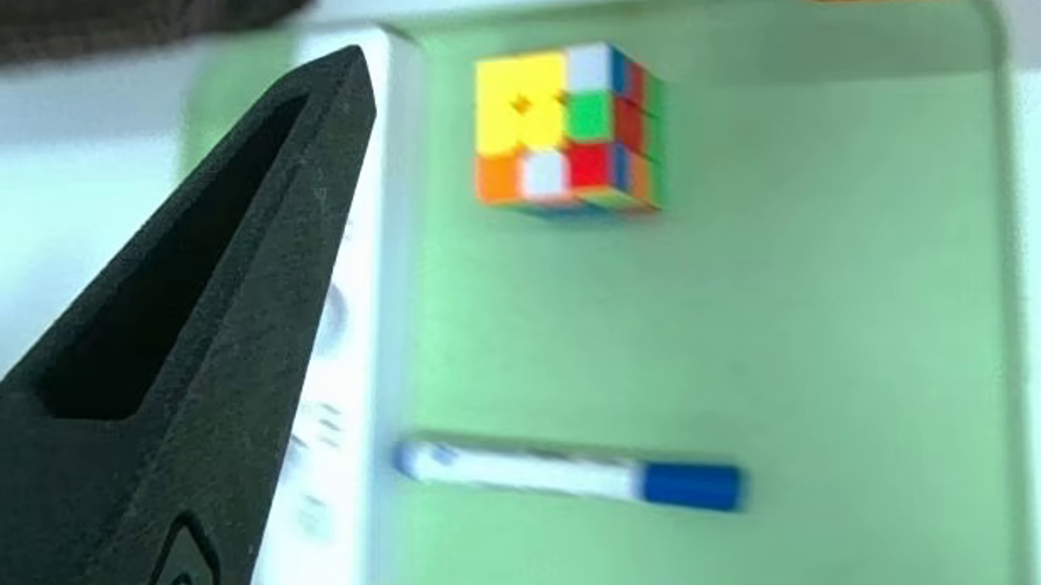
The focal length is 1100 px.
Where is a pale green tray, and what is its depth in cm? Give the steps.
Location: (771, 330)
Edge pixels: (417, 298), (1021, 360)
Span in the image = √((1021 - 417)² + (360 - 298)²) = 607 px
Real span ≈ 25.2 cm
Depth = focal length × real span / span in the image = 1100 × 25.2 / 607 = 45.7 cm
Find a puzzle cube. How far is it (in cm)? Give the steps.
Location: (568, 102)
Edge pixels: (477, 128), (659, 128)
Span in the image = 659 - 477 = 182 px
Real span ≈ 7.2 cm
Depth = focal length × real span / span in the image = 1100 × 7.2 / 182 = 43.5 cm
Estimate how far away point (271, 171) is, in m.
0.099
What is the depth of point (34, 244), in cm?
55.9
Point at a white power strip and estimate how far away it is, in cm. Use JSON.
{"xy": [328, 530], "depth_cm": 43.8}
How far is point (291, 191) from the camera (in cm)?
9.8
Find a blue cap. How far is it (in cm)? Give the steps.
Location: (703, 487)
Edge pixels: (643, 482), (742, 490)
Span in the image = √((742 - 643)² + (490 - 482)²) = 99 px
Real span ≈ 3.8 cm
Depth = focal length × real span / span in the image = 1100 × 3.8 / 99 = 42.2 cm
